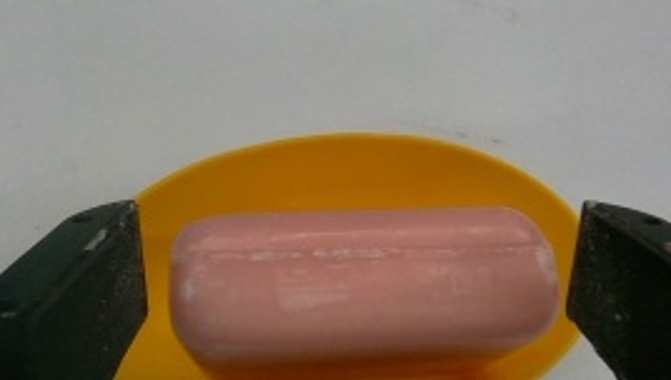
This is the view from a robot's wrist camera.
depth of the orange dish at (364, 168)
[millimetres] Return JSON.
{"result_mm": 152}
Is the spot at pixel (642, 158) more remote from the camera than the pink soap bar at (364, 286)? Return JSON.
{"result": true}
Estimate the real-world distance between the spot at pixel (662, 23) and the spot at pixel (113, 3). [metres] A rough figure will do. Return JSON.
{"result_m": 0.25}
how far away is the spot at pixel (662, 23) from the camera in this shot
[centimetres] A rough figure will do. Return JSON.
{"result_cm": 26}
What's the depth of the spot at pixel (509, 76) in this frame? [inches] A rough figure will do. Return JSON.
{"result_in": 9}
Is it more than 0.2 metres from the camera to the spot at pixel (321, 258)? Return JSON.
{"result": false}
